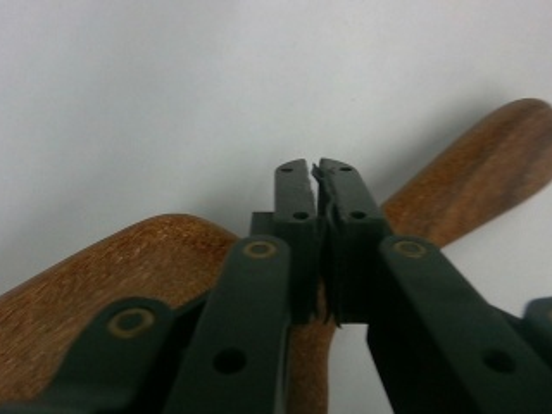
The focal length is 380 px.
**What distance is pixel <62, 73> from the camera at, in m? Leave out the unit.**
0.12

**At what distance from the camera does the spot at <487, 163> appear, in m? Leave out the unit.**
0.11

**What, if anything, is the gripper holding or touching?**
The gripper's closed fingers are over a brown wooden object, but it isn't clear whether they are touching it.

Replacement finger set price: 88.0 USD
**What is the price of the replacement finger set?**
The replacement finger set costs 88.0 USD.

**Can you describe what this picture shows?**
A dark robot gripper with its fingers together is seen above a brown wooden object with a handle, lying on a plain pale surface.

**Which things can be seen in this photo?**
A dark gripper, a wooden object with a handle, a pale surface

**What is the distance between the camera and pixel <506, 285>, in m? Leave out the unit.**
0.14

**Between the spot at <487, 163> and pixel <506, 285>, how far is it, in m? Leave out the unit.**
0.06

